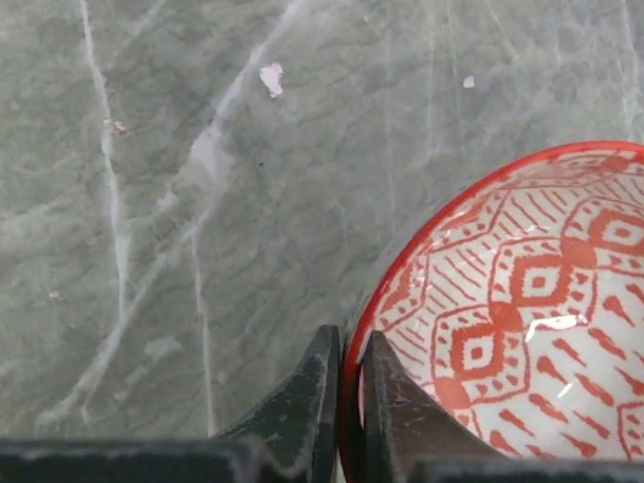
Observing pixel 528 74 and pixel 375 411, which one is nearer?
pixel 375 411

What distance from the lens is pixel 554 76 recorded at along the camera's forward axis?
22.6 centimetres

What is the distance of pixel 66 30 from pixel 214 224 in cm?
6.3

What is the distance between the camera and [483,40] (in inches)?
8.39

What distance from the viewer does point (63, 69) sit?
15.4cm

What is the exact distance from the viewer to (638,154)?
0.421ft

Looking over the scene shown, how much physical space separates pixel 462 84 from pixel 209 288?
11.9 centimetres

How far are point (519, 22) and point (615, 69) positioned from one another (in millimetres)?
56

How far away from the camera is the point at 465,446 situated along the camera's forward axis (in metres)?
0.078

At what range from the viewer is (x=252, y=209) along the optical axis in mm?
170

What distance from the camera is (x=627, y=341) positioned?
171 mm

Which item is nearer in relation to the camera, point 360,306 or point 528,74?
point 360,306

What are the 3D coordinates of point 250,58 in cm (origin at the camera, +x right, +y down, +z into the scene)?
(-2.1, -5.5, 17.5)

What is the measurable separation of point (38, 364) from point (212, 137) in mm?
76

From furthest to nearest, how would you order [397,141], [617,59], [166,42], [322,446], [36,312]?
[617,59], [397,141], [166,42], [36,312], [322,446]

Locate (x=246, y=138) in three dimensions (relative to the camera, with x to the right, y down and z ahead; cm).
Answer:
(-2.2, -3.0, 17.1)

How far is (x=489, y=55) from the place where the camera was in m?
0.213

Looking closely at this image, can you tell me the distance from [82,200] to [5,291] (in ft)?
0.096

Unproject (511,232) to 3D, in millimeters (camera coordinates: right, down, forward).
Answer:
(59, -3, 171)

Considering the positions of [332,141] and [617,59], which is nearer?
[332,141]

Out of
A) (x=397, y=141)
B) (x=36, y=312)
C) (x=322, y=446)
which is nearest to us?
(x=322, y=446)

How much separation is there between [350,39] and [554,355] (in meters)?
0.125

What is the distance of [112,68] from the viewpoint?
0.159 m
